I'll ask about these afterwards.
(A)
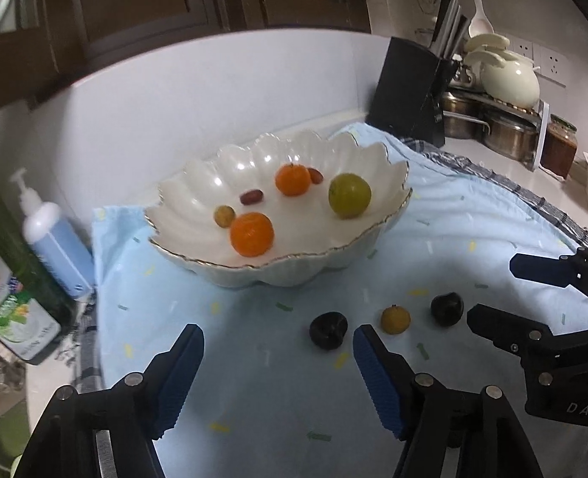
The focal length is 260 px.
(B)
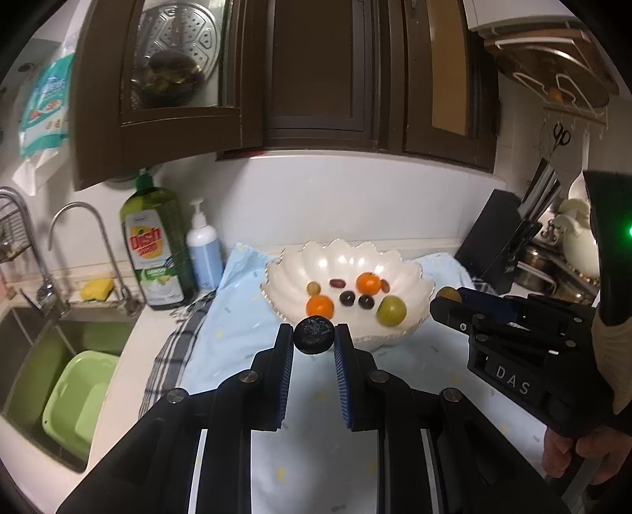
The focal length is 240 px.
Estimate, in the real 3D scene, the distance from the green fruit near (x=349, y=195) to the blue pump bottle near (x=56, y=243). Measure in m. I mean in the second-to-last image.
0.326
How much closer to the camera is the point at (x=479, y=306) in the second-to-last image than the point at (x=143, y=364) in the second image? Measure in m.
0.170
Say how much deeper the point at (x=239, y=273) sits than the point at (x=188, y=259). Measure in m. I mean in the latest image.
0.074
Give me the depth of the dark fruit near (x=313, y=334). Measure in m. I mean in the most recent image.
0.120
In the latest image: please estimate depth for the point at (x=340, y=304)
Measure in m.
0.425
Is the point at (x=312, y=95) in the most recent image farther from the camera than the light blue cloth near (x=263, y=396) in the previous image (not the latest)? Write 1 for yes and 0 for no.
1
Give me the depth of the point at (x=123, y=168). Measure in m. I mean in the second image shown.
0.192
